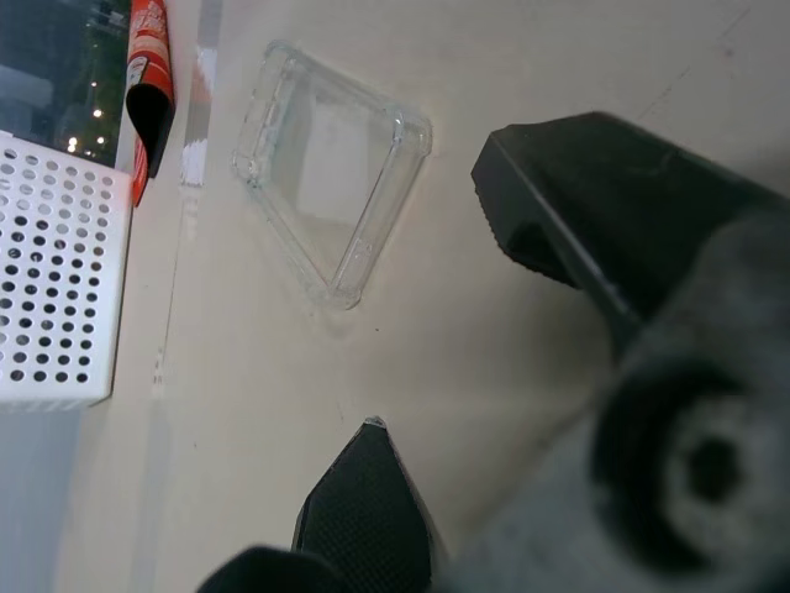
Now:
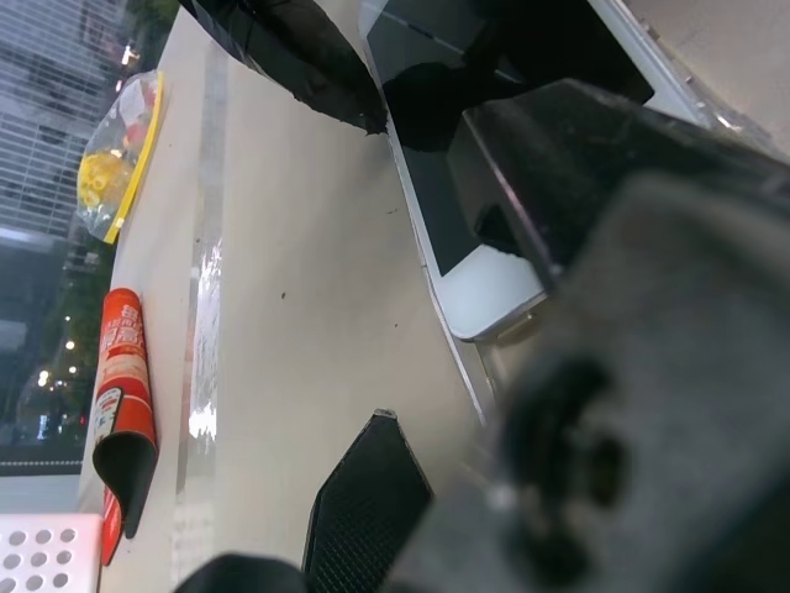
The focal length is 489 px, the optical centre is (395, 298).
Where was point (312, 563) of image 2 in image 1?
on the gripper
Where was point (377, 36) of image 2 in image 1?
out of view
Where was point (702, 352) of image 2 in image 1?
on the gripper
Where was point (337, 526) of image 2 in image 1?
on the gripper
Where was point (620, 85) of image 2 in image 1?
out of view
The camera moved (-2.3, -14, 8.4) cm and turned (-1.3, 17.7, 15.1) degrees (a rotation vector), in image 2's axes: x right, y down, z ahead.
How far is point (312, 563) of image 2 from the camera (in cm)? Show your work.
Same point in image 1: it moves with the camera, so can't triangulate
Depth by eye ≈ 6.7 cm
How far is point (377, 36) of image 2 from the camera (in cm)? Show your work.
Same point in image 1: out of view, so can't triangulate
Depth by eye ≈ 15.6 cm
